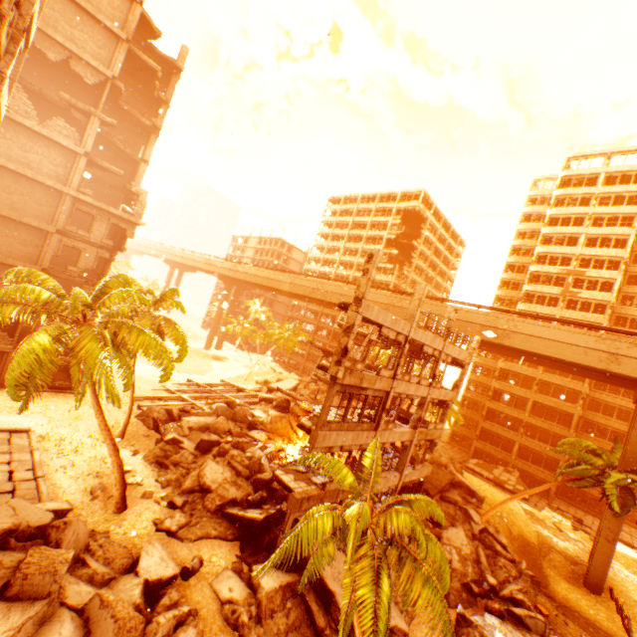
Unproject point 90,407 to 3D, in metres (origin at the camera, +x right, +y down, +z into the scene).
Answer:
(-18.29, 7.13, 25.50)

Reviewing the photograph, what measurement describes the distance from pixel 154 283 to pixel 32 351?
239 feet

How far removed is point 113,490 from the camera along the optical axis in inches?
594

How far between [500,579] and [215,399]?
27919 millimetres

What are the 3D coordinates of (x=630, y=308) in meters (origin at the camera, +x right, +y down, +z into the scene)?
(41.91, -1.40, 42.78)

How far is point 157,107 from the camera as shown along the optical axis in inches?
1272

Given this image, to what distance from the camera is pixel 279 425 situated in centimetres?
3042

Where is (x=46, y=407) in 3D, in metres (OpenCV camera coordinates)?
(-19.88, 6.51, 23.27)

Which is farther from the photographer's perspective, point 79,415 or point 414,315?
point 79,415

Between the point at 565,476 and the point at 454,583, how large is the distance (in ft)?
121

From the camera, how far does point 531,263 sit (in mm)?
47125

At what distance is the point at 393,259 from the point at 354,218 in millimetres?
12441

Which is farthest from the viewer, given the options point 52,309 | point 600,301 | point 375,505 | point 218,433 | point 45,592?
point 600,301

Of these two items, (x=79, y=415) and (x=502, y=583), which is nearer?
(x=502, y=583)

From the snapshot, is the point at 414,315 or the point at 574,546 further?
the point at 574,546

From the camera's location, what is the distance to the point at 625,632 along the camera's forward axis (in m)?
22.7

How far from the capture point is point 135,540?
1385 cm

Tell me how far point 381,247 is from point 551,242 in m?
27.2

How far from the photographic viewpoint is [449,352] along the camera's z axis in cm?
2228

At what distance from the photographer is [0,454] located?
1617 cm

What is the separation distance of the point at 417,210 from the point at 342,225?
20.3 meters

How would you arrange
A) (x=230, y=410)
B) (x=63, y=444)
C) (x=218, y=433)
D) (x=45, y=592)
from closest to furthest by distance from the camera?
(x=45, y=592) < (x=63, y=444) < (x=218, y=433) < (x=230, y=410)

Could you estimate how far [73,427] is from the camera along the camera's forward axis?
71.7 feet
